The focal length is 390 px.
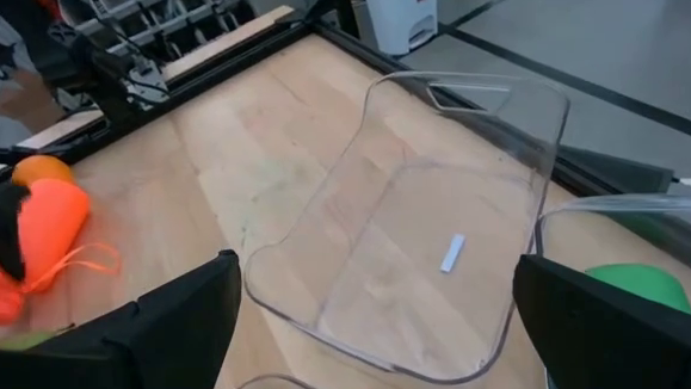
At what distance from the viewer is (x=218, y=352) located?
3.47 inches

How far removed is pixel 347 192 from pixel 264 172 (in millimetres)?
124

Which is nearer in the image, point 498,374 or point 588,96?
point 498,374

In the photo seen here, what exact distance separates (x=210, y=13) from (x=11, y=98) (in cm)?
144.6

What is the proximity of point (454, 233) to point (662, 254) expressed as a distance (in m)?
0.160

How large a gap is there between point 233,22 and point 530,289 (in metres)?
2.336

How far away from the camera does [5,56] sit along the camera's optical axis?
3011 mm

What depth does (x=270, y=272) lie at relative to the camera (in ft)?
1.270

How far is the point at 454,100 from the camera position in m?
0.463

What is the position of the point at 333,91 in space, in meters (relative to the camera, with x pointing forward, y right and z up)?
(0.571, -0.018, 0.153)

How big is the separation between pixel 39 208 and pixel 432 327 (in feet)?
1.550

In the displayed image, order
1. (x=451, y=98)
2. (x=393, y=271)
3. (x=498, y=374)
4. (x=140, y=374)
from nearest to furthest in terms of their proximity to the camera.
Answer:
(x=140, y=374) < (x=498, y=374) < (x=393, y=271) < (x=451, y=98)

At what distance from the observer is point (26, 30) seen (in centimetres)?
50.2

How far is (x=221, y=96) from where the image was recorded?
0.651 m

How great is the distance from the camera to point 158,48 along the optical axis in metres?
2.010

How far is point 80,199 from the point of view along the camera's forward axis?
495 mm

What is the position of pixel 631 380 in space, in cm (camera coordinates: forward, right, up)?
(6.7, 5.0, -3.3)

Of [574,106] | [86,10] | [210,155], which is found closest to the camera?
[210,155]

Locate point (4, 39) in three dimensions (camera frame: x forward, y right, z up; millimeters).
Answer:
(2078, -1885, 852)

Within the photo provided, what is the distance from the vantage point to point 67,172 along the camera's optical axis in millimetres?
532

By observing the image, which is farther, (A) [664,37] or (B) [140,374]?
(A) [664,37]

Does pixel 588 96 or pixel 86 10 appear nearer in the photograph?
pixel 588 96

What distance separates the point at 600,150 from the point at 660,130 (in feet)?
0.714
